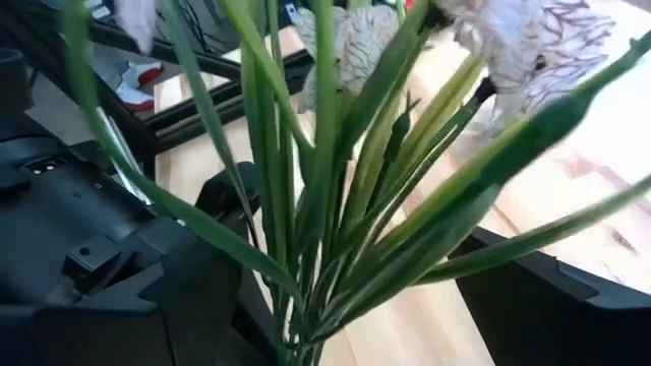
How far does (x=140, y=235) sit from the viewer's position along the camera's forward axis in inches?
4.98

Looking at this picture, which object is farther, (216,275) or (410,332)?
(410,332)

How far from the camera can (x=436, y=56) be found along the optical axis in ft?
1.548

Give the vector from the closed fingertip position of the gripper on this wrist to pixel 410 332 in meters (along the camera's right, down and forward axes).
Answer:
(0.065, 0.115, 0.179)

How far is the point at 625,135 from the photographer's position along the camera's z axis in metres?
0.341

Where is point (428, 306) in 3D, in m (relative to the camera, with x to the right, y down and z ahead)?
(0.094, 0.113, 0.296)

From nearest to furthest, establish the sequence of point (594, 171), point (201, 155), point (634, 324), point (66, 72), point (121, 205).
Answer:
point (634, 324), point (121, 205), point (594, 171), point (66, 72), point (201, 155)

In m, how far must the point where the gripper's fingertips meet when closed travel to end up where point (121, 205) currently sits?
0.096

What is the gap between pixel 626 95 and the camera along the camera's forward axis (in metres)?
0.366

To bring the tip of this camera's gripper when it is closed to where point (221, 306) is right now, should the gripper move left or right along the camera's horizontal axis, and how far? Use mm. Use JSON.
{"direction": "left", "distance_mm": 37}

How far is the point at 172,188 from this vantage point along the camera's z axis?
454mm

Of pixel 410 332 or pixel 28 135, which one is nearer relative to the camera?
pixel 28 135

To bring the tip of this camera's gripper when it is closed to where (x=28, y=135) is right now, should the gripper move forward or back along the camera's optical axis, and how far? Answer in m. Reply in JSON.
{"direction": "forward", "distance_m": 0.032}

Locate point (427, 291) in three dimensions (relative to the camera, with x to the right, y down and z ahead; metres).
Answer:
(0.095, 0.102, 0.303)

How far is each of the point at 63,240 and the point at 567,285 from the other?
14.8 cm

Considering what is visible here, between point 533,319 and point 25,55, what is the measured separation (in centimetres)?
49.3

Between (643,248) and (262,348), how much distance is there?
332 millimetres

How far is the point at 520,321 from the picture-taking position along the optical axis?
7.4cm

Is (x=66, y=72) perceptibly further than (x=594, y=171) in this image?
Yes

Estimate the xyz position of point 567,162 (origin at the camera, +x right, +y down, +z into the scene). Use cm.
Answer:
(25.2, -1.9, 34.0)

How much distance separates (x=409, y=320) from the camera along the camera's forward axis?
11.55 inches

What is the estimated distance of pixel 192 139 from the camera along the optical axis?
1.645 feet

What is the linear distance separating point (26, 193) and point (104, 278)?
1.78 inches

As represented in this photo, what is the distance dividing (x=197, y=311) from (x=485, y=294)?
0.071m

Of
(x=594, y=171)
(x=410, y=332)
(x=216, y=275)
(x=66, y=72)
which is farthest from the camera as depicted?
(x=66, y=72)

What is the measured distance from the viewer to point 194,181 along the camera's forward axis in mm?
452

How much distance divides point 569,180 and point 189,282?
0.379 meters
